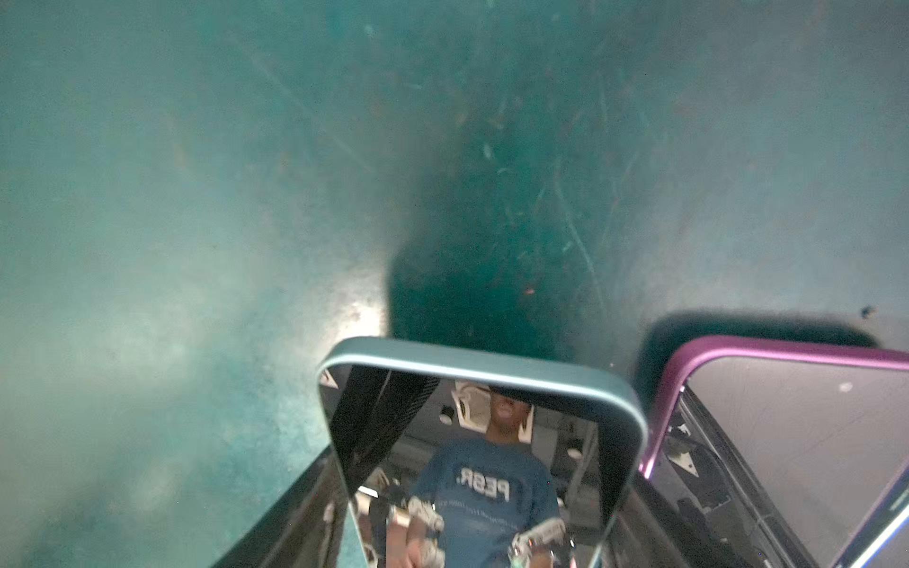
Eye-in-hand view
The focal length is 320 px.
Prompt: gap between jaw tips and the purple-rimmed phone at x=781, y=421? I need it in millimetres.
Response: 91

